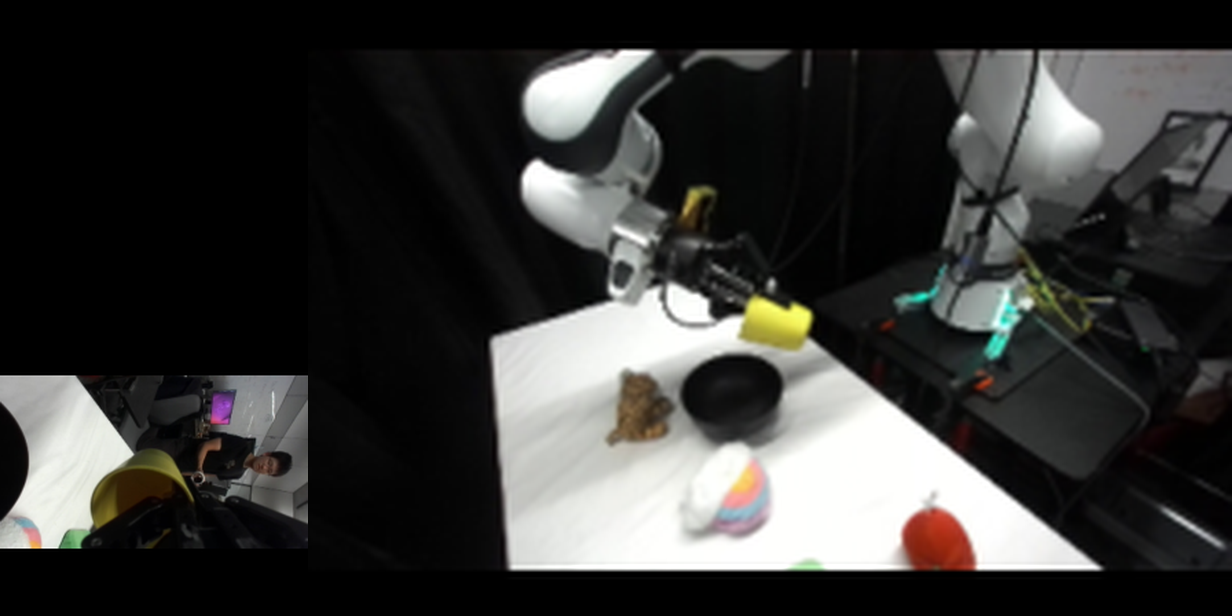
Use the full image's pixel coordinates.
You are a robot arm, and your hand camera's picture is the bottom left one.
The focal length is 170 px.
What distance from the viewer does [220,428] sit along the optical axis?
3290 mm

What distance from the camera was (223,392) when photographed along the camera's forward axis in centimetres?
274.9

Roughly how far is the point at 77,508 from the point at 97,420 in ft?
0.699

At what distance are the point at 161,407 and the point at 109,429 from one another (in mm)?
1363

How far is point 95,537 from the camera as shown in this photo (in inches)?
3.31

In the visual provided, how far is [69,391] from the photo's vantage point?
1.056 feet

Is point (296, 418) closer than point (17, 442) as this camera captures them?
No

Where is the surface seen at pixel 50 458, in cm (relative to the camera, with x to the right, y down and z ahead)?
(-19.0, -1.0, 30.2)

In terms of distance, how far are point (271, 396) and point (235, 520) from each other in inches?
132.83

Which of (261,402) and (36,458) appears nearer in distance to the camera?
(36,458)

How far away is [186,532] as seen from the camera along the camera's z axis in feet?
0.255

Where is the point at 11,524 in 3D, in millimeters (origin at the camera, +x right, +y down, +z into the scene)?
(-184, 78, 214)

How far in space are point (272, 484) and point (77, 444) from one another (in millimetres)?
4659

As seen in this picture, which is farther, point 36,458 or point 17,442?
point 36,458

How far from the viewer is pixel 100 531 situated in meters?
0.088

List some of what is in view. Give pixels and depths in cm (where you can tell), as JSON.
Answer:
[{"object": "cup", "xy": [140, 488]}, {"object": "bowl", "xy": [10, 467], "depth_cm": 20.3}, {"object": "person", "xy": [241, 462], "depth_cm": 163.0}]

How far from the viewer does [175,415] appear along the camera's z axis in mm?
1754

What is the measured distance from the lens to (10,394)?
233mm
